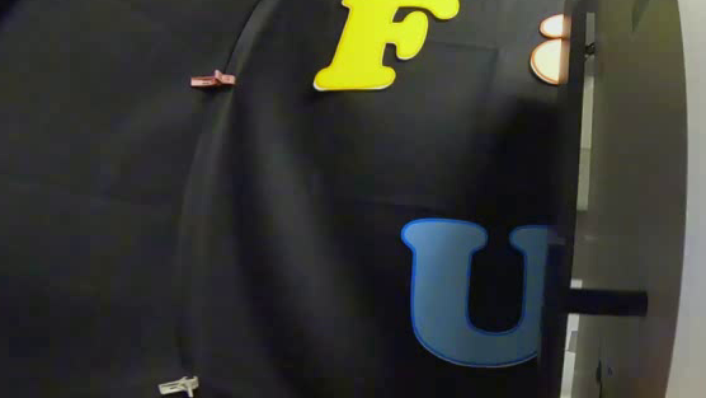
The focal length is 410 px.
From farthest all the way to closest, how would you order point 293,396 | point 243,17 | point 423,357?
point 243,17 → point 293,396 → point 423,357

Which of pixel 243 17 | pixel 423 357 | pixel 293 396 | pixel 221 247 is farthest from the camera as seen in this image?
pixel 243 17

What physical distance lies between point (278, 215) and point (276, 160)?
0.288ft

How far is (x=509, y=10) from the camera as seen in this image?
19.25 inches

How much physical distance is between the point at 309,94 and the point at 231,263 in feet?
0.961

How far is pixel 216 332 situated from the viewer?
1.941ft

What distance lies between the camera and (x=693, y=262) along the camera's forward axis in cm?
6.5

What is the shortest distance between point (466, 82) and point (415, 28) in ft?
0.436

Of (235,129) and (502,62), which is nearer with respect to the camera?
(502,62)

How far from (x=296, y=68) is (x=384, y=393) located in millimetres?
538

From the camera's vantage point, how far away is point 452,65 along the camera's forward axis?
0.503m

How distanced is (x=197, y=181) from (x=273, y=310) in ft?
0.880

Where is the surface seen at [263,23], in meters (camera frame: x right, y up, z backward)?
(-0.193, 0.342, -0.657)

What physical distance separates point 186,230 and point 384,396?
0.414 meters

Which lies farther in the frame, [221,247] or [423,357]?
[221,247]

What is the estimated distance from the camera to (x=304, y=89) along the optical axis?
59.6 centimetres

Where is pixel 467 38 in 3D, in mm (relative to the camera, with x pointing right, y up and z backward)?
(133, 250, -503)

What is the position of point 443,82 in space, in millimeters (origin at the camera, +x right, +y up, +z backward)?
(105, 173, -502)

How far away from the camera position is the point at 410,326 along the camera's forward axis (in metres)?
0.474

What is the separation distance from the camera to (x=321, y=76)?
583 mm

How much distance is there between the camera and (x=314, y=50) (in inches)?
23.53

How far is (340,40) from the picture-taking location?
0.582m

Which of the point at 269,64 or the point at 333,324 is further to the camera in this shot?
the point at 269,64
